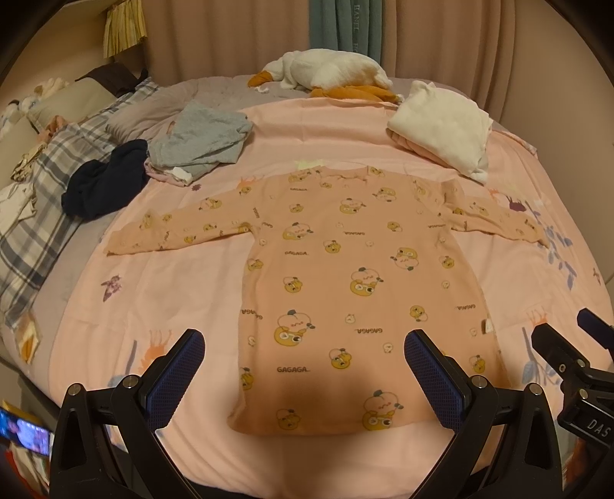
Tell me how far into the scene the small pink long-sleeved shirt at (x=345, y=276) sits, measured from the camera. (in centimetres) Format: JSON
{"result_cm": 31.9}
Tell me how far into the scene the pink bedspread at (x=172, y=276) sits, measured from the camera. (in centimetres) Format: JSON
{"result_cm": 33.3}
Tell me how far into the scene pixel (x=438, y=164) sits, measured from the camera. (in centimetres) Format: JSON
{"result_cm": 50.5}
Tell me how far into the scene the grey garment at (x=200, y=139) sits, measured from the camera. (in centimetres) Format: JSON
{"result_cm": 51.6}
